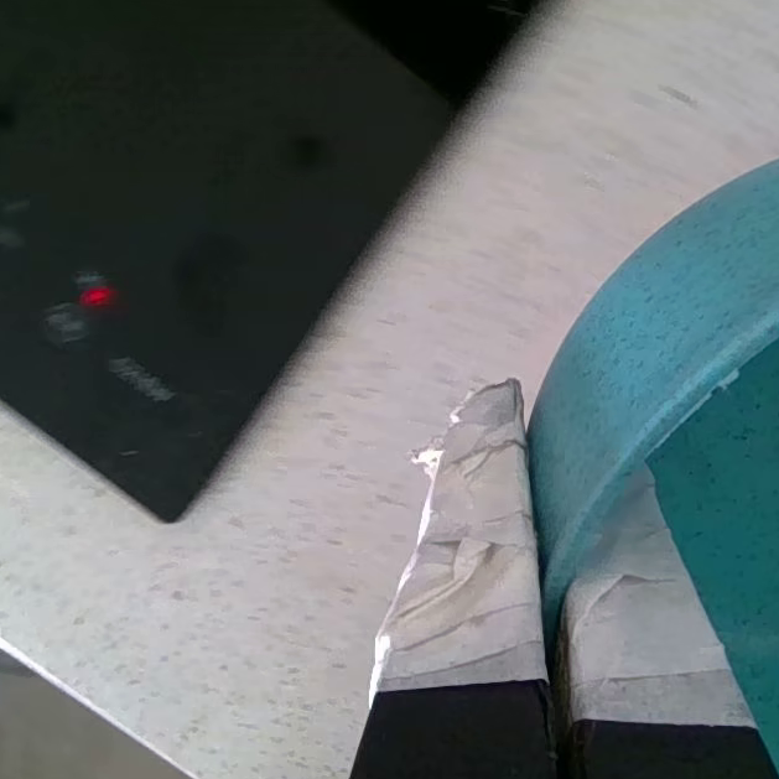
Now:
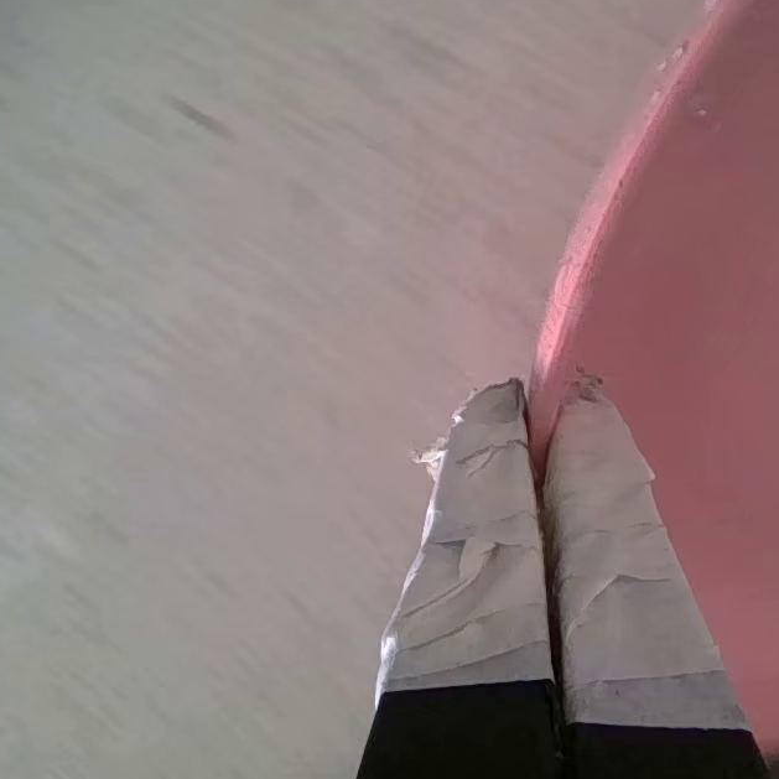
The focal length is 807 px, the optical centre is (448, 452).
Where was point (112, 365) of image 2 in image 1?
[576, 273]
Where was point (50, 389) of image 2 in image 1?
[533, 290]
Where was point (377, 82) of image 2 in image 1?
[777, 69]
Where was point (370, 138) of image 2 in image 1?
[769, 107]
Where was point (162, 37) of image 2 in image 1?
[645, 51]
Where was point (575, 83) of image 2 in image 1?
out of view
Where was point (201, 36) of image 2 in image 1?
[668, 49]
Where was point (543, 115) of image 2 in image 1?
out of view
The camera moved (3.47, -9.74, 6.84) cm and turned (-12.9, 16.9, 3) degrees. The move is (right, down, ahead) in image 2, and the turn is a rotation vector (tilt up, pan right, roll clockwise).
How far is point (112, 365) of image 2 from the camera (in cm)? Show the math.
Match in image 1: (576, 273)
Lens distortion: small
Corrected for the turn = (576, 273) rotated by (12.9, -16.9, -3) degrees = (320, 67)
Disparity in y = 67 - 365 = -298 px
Pixels from centre = 67 - 452 = -385 px
Depth = (focal length × move down - pixels from centre × move ahead) / disparity = (807 × (-9.74) - (-385) × 6.84) / (-298) = (-7860.18 - (-2633.4)) / (-298) = -5226.78 / (-298) = 17.5 cm
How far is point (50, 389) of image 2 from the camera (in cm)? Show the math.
Match in image 1: (533, 290)
Lens distortion: small
Corrected for the turn = (533, 290) rotated by (12.9, -16.9, -3) degrees = (274, 85)
Disparity in y = 85 - 389 = -304 px
Pixels from centre = 85 - 452 = -367 px
Depth = (focal length × move down - pixels from centre × move ahead) / disparity = (807 × (-9.74) - (-367) × 6.84) / (-304) = (-7860.18 - (-2510.28)) / (-304) = -5349.9 / (-304) = 17.6 cm
